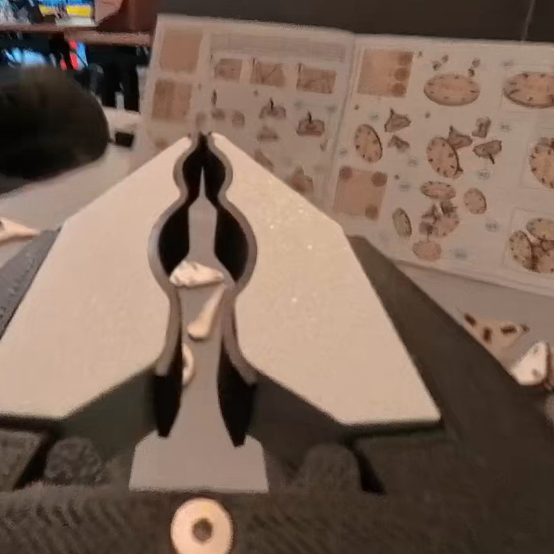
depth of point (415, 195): 392 mm.
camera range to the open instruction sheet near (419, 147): 386 mm.
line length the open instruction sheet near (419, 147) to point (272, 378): 349 mm.
